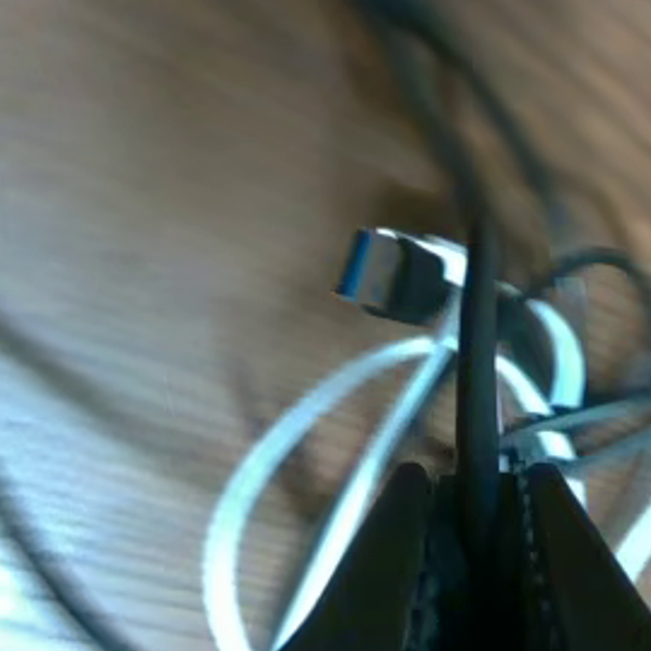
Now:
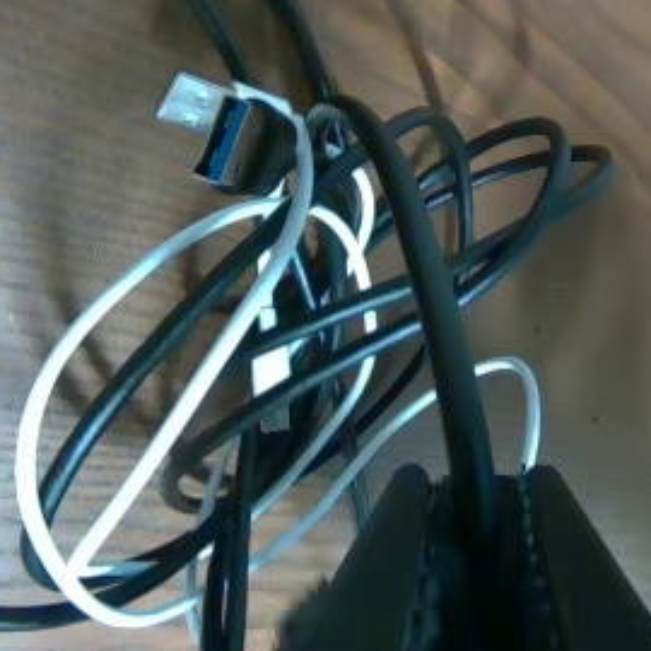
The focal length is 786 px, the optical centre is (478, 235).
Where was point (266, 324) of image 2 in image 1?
hidden
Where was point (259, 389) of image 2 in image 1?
hidden
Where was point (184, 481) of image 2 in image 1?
hidden
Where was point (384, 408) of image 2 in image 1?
hidden
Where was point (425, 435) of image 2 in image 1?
hidden
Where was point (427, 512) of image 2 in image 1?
on the gripper
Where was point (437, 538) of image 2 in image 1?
on the gripper
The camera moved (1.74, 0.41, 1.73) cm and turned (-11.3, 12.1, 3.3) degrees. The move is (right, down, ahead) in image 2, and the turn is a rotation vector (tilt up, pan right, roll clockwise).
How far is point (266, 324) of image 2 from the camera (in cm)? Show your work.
Match in image 1: hidden, so can't triangulate
Depth ≈ 20.7 cm
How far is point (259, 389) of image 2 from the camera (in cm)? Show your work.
Match in image 1: hidden, so can't triangulate
Depth ≈ 20.2 cm
